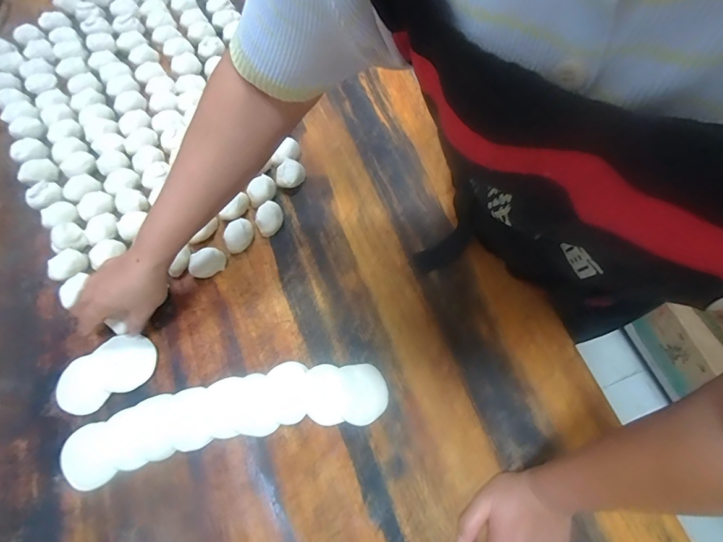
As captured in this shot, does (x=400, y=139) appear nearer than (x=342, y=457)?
No

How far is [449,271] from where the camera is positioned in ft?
1.756

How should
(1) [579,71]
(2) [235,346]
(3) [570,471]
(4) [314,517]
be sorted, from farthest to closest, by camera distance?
(2) [235,346] > (4) [314,517] > (3) [570,471] > (1) [579,71]

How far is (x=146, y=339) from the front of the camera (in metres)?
0.493

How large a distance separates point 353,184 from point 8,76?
65.1cm

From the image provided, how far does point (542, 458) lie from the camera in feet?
1.458

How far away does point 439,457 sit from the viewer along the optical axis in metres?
0.450

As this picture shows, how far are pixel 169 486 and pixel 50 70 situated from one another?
0.721 metres

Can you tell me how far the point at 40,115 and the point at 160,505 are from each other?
2.068ft

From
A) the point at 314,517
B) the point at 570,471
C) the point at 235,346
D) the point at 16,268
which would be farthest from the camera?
the point at 16,268

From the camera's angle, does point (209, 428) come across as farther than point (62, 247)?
No

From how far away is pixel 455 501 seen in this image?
0.429m

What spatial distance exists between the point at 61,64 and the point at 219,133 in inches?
21.77

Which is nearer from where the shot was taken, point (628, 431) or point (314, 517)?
point (628, 431)

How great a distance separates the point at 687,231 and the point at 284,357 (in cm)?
41.9

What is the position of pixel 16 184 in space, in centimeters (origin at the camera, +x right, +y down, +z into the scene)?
(-54.4, -13.7, 60.5)

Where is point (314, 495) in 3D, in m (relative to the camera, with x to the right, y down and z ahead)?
(-0.053, 0.254, 0.433)

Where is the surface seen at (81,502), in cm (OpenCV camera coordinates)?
(-31.4, 26.0, 42.9)

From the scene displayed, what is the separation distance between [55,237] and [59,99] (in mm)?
282

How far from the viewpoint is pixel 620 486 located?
0.290 m

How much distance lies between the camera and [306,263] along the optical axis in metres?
0.545

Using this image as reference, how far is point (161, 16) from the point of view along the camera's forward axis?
72.4cm

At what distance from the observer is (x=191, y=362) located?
490 millimetres
